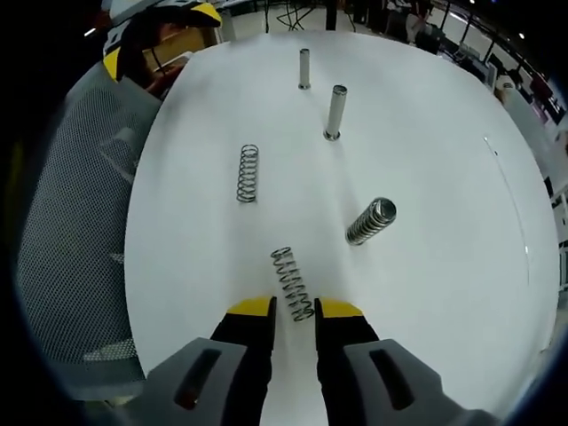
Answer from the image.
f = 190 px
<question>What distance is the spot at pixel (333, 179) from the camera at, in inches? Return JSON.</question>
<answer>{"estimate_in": 6.2}</answer>
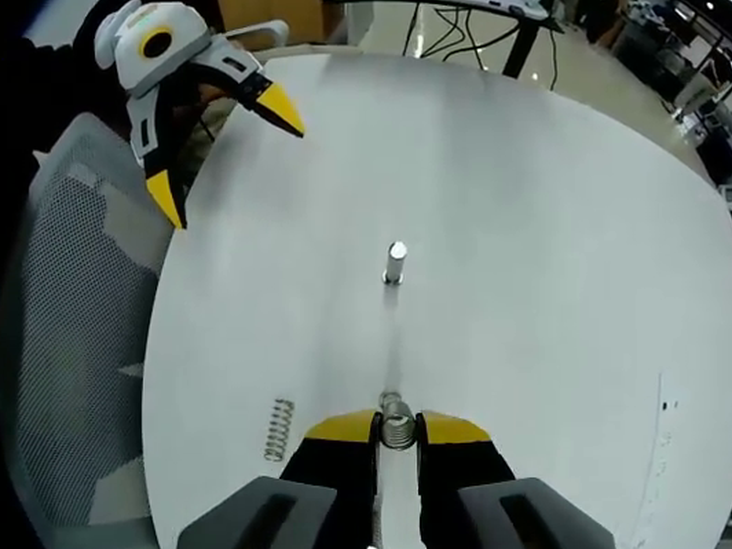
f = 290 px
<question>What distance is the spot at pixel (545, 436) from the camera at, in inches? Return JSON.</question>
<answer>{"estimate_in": 7.4}</answer>
